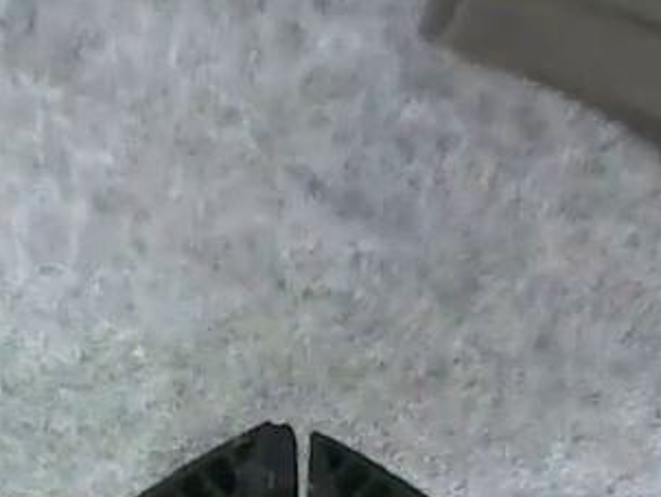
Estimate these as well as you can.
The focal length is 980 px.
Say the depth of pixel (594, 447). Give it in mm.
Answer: 223
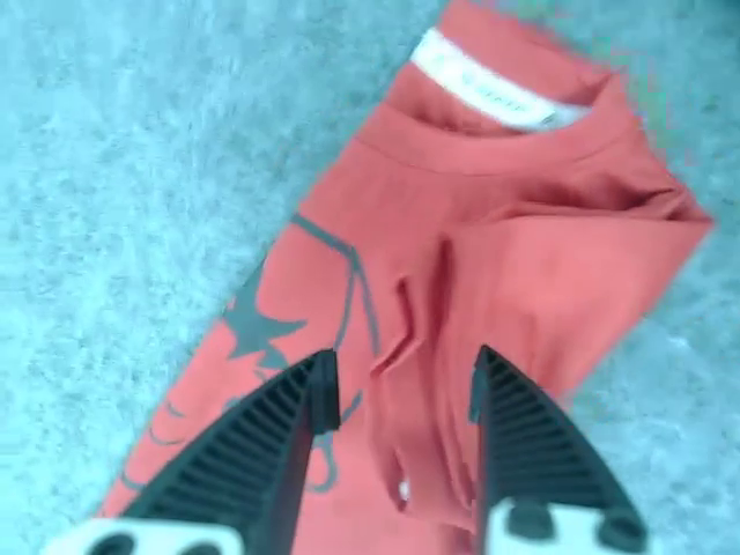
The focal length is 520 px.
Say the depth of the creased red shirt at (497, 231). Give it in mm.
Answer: 178
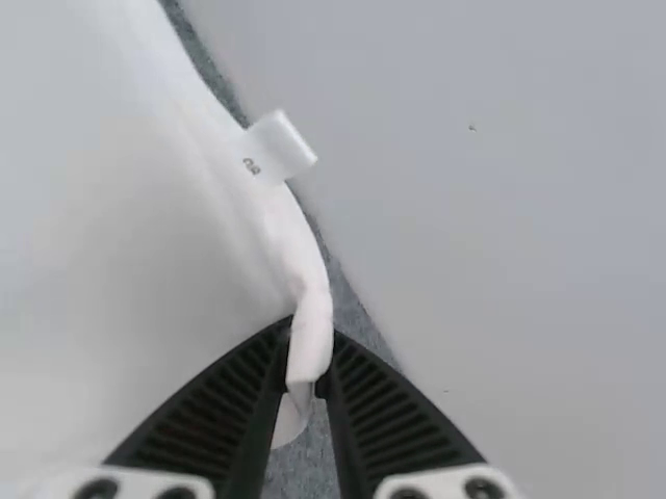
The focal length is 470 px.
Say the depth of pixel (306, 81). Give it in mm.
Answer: 274
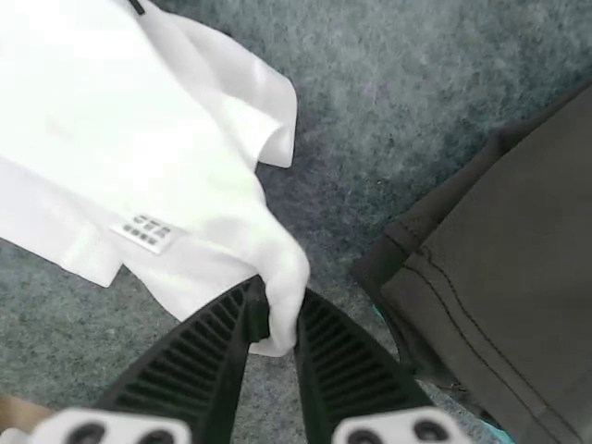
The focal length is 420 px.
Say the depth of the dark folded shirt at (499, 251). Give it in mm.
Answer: 142
